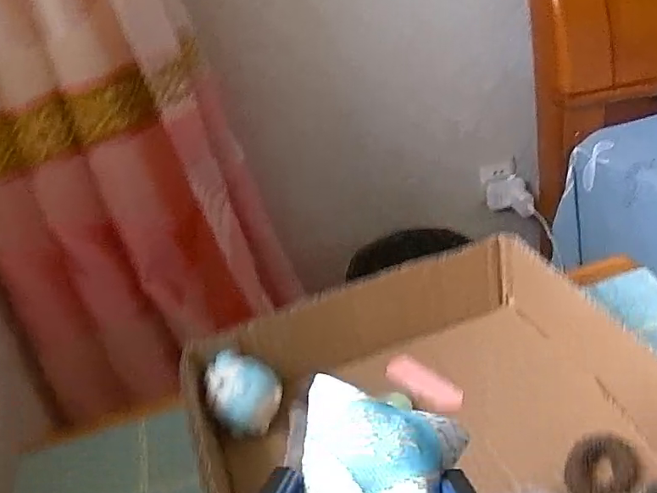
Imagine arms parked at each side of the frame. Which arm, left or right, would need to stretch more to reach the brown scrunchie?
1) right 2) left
2
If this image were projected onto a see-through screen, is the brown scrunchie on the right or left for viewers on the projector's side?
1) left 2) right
2
